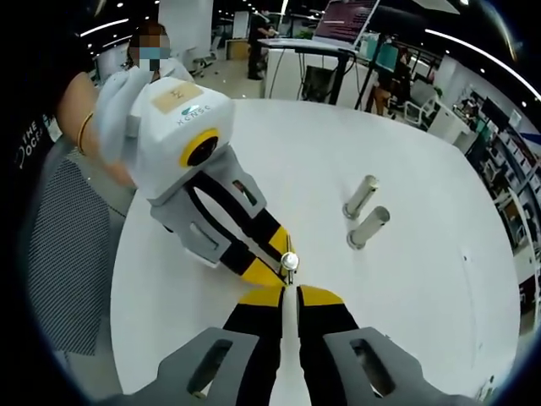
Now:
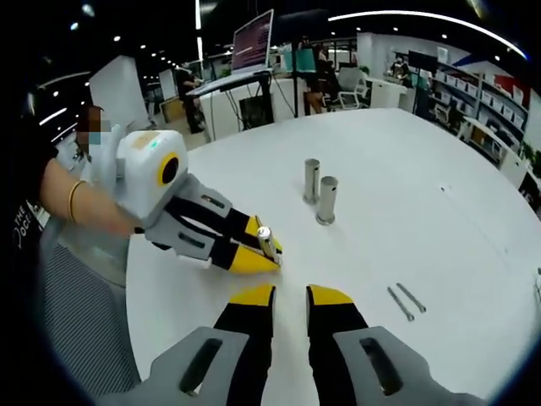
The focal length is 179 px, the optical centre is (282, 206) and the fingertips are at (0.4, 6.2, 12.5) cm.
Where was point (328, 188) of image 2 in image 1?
[377, 221]
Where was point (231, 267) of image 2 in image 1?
[242, 275]
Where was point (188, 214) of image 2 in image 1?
[211, 196]
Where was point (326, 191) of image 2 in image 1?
[373, 221]
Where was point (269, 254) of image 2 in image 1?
[283, 274]
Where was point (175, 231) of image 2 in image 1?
[187, 218]
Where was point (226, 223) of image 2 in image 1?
[252, 224]
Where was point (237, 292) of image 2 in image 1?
[247, 292]
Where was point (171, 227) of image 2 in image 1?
[184, 212]
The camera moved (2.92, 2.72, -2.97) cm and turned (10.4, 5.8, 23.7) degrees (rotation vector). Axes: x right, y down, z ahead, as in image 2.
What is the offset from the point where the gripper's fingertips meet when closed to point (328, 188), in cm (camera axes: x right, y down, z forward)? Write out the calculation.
Same point in image 1: (377, 221)
Lens distortion: too large to triangulate
Depth by eye ≈ 19.1 cm
Right of the camera ≈ 5.1 cm
Down from the camera ≈ -2.0 cm
From the fingertips = (right, down, depth) - fingertips = (5.1, -2.0, 19.1) - (0.4, 6.2, 12.5) = (4.7, -8.2, 6.6) cm
If I closed now, would that point be between the fingertips? no
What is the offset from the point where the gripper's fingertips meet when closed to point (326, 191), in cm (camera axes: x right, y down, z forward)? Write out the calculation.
Same point in image 1: (373, 221)
Lens distortion: too large to triangulate
Depth by eye ≈ 19.7 cm
Right of the camera = (x - centre x) · depth / focal length = (326 - 282) · 19.7 / 179 = 4.8 cm
Down from the camera = (y - centre y) · depth / focal length = (191 - 206) · 19.7 / 179 = -1.7 cm
From the fingertips = (right, down, depth) - fingertips = (4.8, -1.7, 19.7) - (0.4, 6.2, 12.5) = (4.4, -7.9, 7.2) cm
If I closed now, would that point be between the fingertips? no
